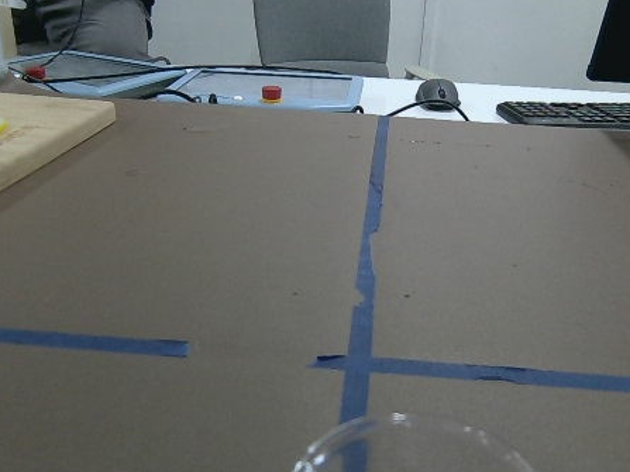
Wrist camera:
**Find the distance between the spot at pixel (105, 268) and the camera.**
~33.8 cm

**Find the distance between the spot at pixel (300, 200) and the camera.**
~42.9 cm

**Find the distance between the spot at pixel (107, 327) and the camera.**
~29.1 cm

**Find the distance between the spot at pixel (361, 135) and the camera.**
~56.7 cm

**Find the distance between the spot at pixel (410, 244) and the camera.**
~37.4 cm

